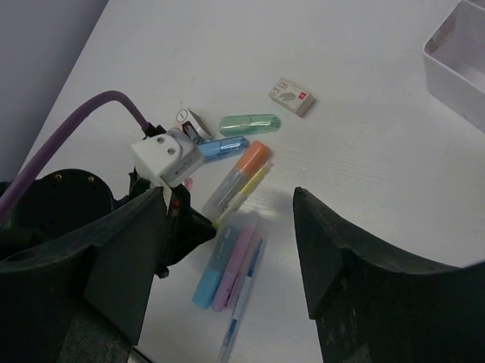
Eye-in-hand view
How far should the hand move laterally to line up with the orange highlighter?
Right by 23 millimetres

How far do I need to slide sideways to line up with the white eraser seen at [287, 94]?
Right by 63 millimetres

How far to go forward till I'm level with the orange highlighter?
Approximately 190 millimetres

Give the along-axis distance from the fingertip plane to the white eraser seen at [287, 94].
Approximately 258 millimetres

